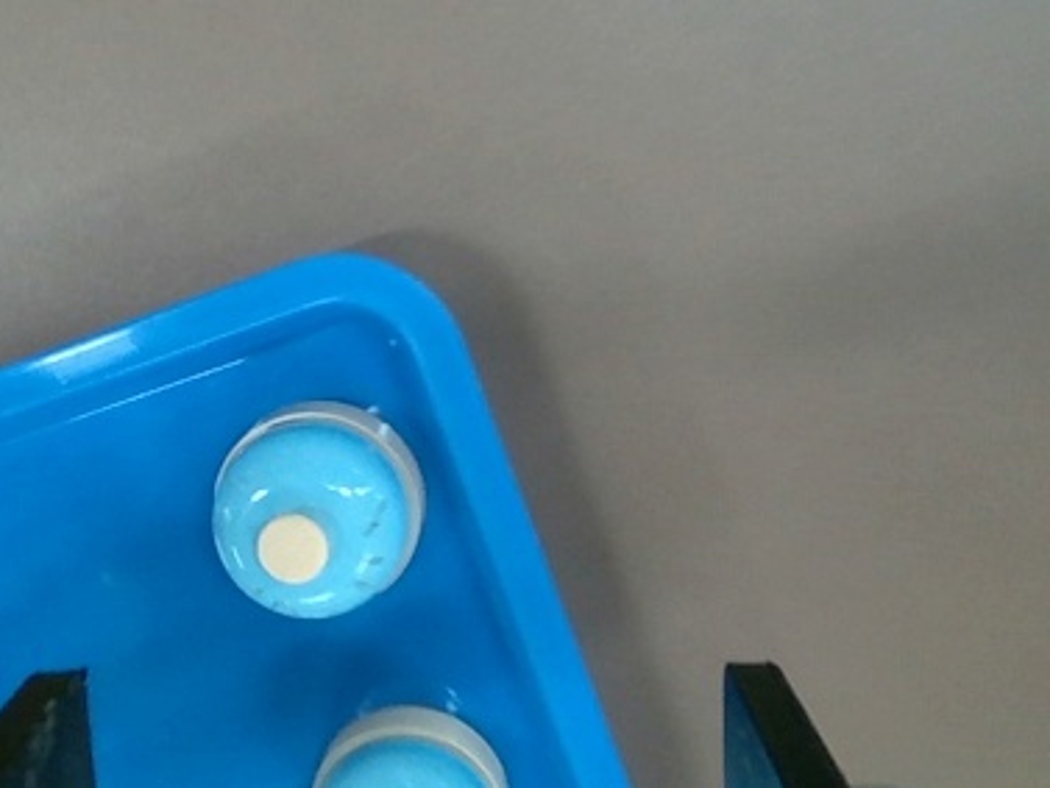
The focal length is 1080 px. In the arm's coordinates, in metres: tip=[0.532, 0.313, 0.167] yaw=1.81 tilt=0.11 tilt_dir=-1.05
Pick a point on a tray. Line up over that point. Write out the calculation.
Tray: pixel (20, 513)
Where the gripper would land: (488, 431)
Gap right in the image ≈ -0.156 m
Gap up in the image ≈ -0.037 m
Image right, in the arm's axes = (cos(yaw), sin(yaw)) = (cos(1.81), sin(1.81)) = (-0.237, 0.972)
Image up, in the arm's axes = (-sin(yaw), cos(yaw)) = (-0.972, -0.237)
Move = gap right · image right + gap up · image up = -0.156 · (-0.237, 0.972) + (-0.037) · (-0.972, -0.237) = (0.073, -0.143) m
Target = tip + move = (0.532, 0.313) + (0.073, -0.143) = (0.605, 0.170) m
Distance to move = √(0.073² + (-0.143)²) = 0.161 m
Lined up before moving (within 0.02 m)? 0.161 ≥ 0.02, so no
